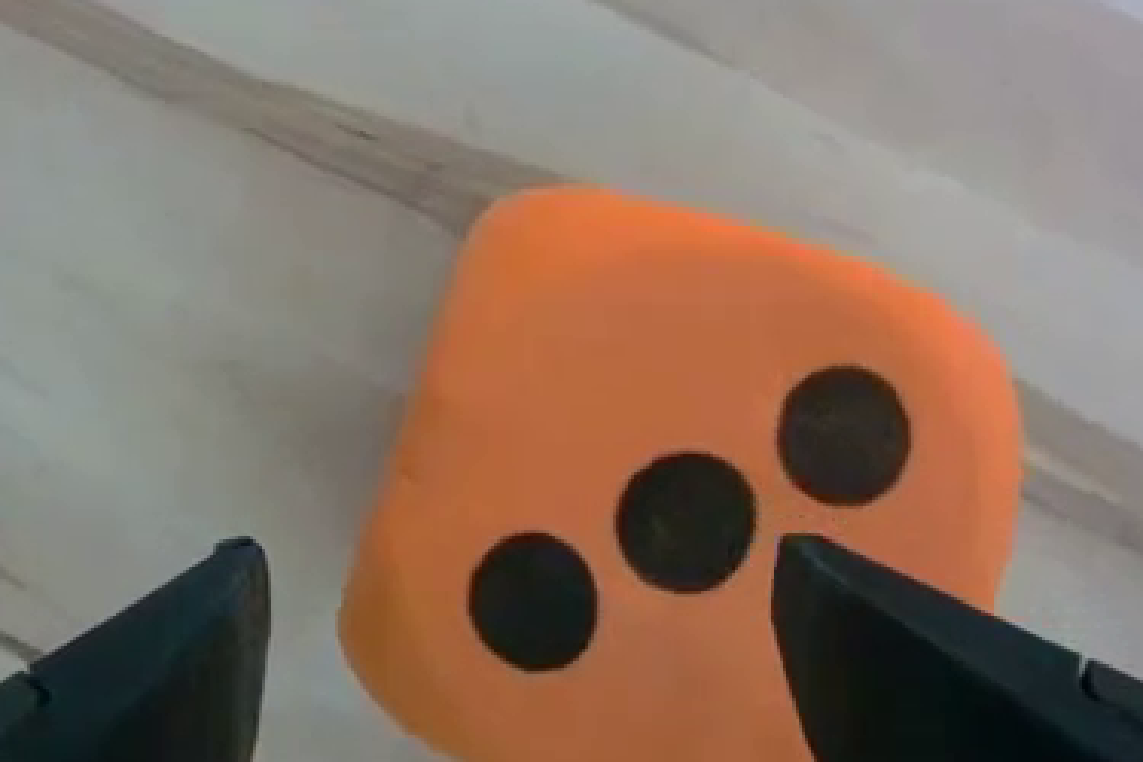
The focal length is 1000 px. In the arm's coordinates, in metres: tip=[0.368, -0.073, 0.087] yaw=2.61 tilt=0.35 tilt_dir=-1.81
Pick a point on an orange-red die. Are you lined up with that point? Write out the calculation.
Orange-red die: at (687, 510)
Where the gripper would land: (551, 571)
Gap right in the image ≈ 0.016 m
Gap up in the image ≈ 0.008 m
Image right, in the arm's axes = (cos(yaw), sin(yaw)) = (cos(2.61), sin(2.61)) = (-0.862, 0.507)
Image up, in the arm's axes = (-sin(yaw), cos(yaw)) = (-0.507, -0.862)
Move = gap right × image right + gap up × image up = 0.016 × (-0.862, 0.507) + 0.008 × (-0.507, -0.862) = (-0.018, 0.001) m
Goal = tip + move = (0.368, -0.073) + (-0.018, 0.001) = (0.350, -0.072) m
Distance to move = √((-0.018)² + 0.001²) = 0.018 m
Lined up (within 0.02 m)? 0.018 < 0.02, so yes
